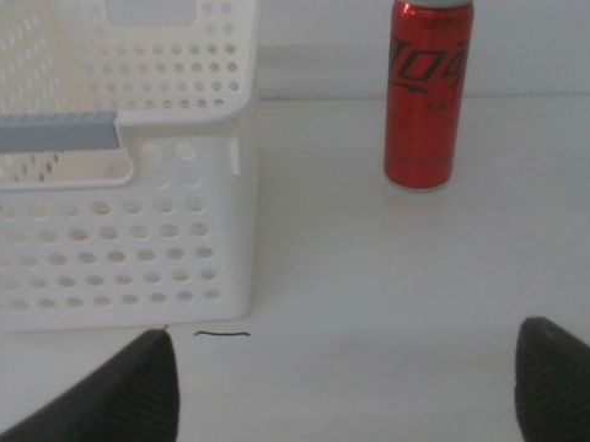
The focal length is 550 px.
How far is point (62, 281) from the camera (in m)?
0.300
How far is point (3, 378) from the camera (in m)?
0.304
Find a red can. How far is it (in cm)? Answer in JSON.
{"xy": [432, 22], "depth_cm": 35.6}
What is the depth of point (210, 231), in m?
0.285
